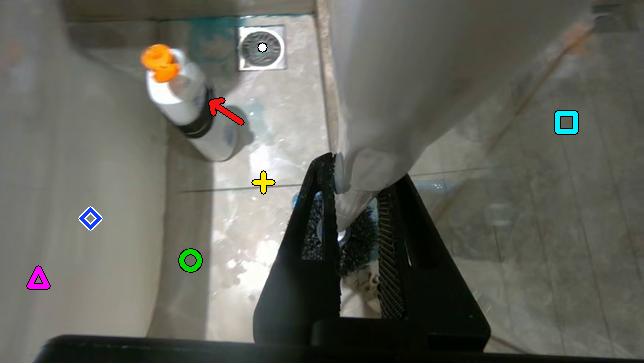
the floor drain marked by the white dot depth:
65.6 centimetres.
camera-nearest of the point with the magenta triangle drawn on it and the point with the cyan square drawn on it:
The point with the magenta triangle drawn on it.
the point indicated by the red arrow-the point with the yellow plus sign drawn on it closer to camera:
The point indicated by the red arrow.
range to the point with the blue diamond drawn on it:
38.1 centimetres.
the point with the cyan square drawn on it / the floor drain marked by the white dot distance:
61.5 centimetres.
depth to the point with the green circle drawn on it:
56.1 centimetres.
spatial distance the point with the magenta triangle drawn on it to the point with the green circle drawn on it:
27.8 centimetres.
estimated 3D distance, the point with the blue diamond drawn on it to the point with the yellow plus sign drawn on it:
27.4 centimetres.
